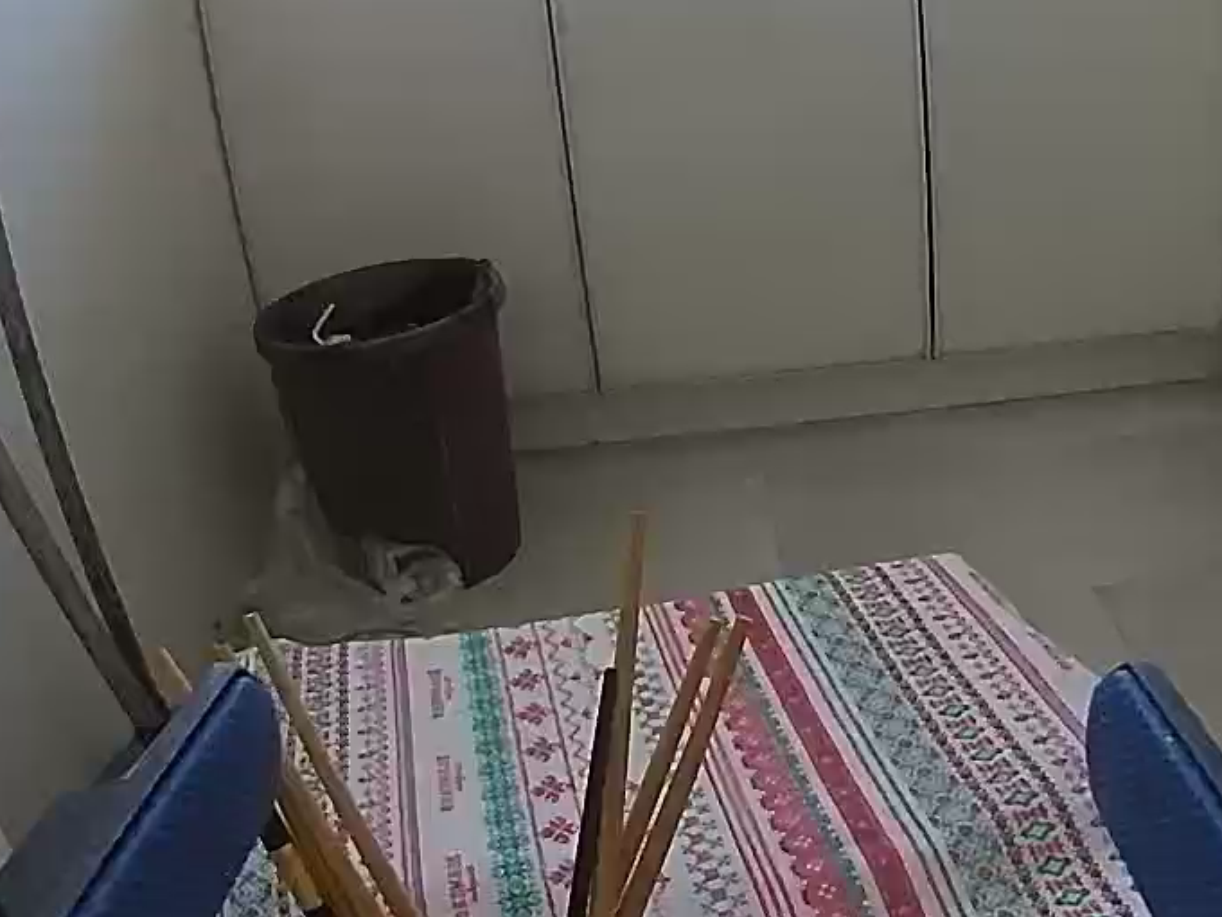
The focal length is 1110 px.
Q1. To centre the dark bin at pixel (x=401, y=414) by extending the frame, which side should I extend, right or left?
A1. left

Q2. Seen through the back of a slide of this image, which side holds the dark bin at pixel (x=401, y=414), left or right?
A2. right

